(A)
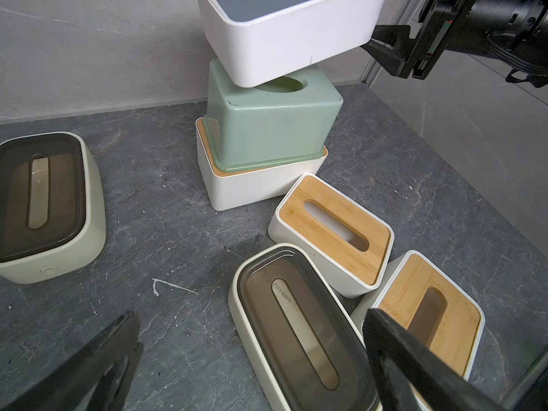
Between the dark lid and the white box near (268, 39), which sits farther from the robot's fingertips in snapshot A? dark lid
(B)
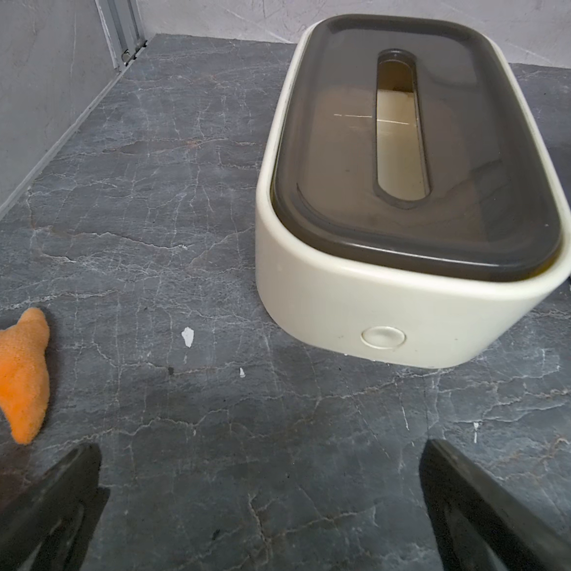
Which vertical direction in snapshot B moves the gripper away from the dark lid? down
